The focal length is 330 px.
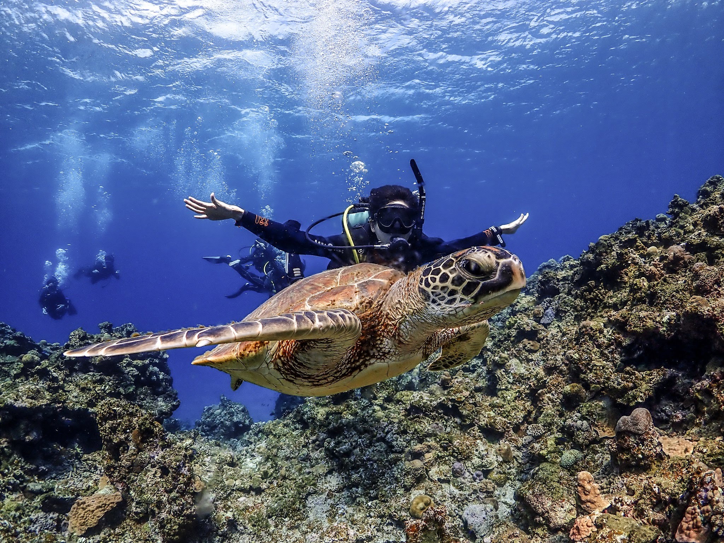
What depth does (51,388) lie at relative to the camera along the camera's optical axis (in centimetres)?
466

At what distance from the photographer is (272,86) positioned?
60.6 ft

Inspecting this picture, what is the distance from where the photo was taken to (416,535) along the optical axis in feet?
7.46

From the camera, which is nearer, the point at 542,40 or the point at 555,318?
the point at 555,318

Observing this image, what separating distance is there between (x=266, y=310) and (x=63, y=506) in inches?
136

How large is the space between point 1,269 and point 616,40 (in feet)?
320

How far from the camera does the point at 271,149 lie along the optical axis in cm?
2588

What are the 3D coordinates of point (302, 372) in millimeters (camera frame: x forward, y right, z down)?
(2475, -445, 755)

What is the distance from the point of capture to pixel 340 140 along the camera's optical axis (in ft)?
83.6

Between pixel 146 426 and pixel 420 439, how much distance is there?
9.97ft

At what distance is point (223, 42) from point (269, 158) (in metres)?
12.2

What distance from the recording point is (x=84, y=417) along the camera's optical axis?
15.4 ft

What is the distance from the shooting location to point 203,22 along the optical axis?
1433 cm

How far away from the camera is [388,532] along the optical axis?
9.69ft

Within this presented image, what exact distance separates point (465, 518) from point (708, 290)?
9.52ft

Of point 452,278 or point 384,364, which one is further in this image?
point 384,364

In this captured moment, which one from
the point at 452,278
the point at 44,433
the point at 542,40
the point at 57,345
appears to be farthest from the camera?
the point at 542,40

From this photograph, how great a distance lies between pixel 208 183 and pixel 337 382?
116ft

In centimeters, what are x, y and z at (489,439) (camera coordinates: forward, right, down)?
(375, 144, 191)

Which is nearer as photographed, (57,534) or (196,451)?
(57,534)

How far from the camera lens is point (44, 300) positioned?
14086 millimetres

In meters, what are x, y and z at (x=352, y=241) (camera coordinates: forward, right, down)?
(4.35, -0.12, -0.39)

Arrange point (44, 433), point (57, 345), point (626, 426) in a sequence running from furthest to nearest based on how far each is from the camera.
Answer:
point (57, 345)
point (44, 433)
point (626, 426)
